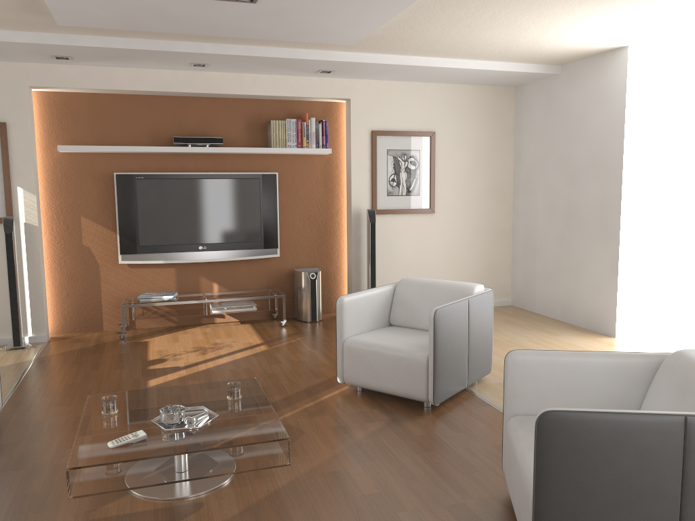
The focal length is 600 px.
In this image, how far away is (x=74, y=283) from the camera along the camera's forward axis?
585cm

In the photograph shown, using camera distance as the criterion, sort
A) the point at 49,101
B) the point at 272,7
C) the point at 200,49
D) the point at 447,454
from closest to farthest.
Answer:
the point at 447,454 < the point at 272,7 < the point at 200,49 < the point at 49,101

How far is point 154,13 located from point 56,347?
311cm

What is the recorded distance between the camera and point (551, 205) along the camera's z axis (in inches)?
248

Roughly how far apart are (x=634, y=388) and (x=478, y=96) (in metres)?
4.73

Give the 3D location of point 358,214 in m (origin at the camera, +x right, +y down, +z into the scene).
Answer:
(0.11, -0.49, 6.41)

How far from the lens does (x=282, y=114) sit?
6.29 metres

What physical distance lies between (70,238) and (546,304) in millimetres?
4893

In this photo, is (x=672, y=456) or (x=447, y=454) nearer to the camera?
(x=672, y=456)

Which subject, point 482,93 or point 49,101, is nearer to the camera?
point 49,101

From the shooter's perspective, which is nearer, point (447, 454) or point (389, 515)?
point (389, 515)

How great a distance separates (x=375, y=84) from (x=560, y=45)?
6.27 feet

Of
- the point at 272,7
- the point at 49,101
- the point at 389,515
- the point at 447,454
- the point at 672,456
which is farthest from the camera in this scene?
the point at 49,101

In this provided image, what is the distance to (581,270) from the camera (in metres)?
5.90

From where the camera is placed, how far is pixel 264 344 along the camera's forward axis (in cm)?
541

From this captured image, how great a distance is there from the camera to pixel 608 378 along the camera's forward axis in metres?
2.61

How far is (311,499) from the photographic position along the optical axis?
2698 mm

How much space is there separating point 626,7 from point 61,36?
4153 mm

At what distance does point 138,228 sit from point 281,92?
1.94 m

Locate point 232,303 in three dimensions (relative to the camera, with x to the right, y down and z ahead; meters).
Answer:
(-1.17, 0.44, 6.12)

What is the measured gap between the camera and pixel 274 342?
5.46 m

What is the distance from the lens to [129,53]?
16.4 ft

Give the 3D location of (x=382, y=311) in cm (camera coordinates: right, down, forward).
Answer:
(26, 37, 443)
